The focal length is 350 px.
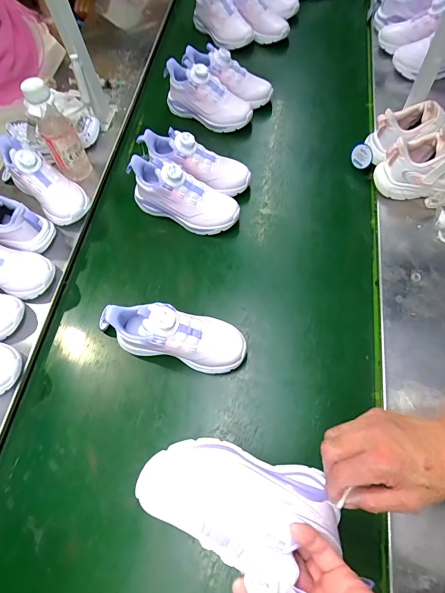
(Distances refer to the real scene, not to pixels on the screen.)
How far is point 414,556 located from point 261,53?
45.02 inches

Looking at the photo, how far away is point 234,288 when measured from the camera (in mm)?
661

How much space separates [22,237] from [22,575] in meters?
0.522

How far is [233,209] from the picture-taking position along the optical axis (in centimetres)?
70.6

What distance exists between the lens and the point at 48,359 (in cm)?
61.3

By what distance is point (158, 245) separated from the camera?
728 millimetres

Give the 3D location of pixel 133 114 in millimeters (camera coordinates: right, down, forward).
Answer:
(-226, -461, 894)

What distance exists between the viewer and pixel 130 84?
0.929 metres

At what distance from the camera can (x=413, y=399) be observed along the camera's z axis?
1.689 feet

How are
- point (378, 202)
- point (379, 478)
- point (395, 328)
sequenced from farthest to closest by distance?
1. point (378, 202)
2. point (395, 328)
3. point (379, 478)

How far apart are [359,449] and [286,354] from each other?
0.257 metres

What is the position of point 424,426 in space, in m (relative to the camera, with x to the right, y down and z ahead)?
(0.195, 0.126, 0.341)

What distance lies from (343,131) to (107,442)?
2.773 feet

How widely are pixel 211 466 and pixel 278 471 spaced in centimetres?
7.3

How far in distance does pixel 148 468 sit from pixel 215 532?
0.087 m

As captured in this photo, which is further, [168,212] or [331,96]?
[331,96]

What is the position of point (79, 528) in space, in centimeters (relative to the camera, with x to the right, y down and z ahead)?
(-20.1, 32.7, 49.7)

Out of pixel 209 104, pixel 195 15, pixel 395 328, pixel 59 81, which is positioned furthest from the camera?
pixel 195 15

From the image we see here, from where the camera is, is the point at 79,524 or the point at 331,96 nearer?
the point at 79,524

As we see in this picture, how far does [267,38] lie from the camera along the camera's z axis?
3.295 feet

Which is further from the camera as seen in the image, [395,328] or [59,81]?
[59,81]

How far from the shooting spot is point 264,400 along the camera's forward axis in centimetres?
56.0

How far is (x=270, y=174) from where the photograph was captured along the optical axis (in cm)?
77.9
